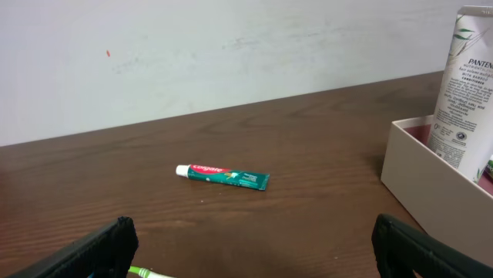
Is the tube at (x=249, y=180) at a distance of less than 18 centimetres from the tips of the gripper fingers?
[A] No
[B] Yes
A
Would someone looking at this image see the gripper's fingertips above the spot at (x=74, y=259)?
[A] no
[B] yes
B
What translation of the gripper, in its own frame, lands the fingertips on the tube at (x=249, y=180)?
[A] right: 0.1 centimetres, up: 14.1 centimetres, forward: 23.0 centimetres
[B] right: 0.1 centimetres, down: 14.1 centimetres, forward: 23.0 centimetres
B
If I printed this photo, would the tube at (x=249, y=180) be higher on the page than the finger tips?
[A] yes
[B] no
A
